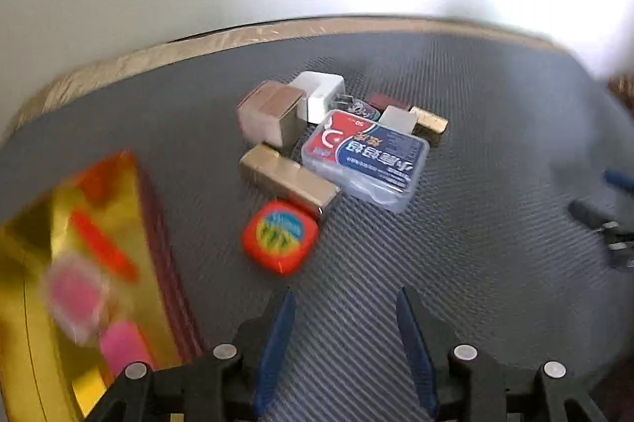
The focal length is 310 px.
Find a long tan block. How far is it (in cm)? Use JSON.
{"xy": [290, 178], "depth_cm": 23.4}
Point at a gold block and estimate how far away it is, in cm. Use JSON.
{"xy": [430, 123], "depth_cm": 27.2}
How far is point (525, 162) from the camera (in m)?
0.29
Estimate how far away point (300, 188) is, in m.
0.23
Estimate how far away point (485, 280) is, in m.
0.22
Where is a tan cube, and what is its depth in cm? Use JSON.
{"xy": [270, 116], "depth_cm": 23.4}
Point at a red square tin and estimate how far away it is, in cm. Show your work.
Location: (281, 237)
Edge pixels: (261, 266), (297, 208)
Span in the image = √((297 - 261)² + (266 - 208)²) = 68 px
True span ≈ 4.9 cm
Distance = focal length × true span / span in the image = 310 × 4.9 / 68 = 22.3 cm
